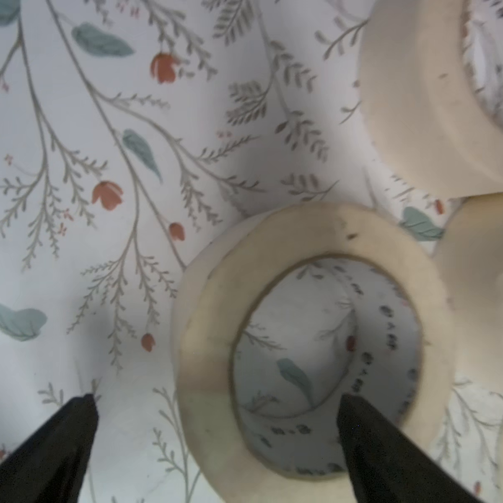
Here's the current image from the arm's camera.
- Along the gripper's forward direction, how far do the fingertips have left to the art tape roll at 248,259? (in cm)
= 2.0
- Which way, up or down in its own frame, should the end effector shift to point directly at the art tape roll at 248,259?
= up
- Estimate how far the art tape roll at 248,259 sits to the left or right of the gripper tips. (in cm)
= right: 1.2
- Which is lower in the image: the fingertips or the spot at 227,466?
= the spot at 227,466
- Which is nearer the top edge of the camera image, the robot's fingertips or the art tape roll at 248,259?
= the art tape roll at 248,259
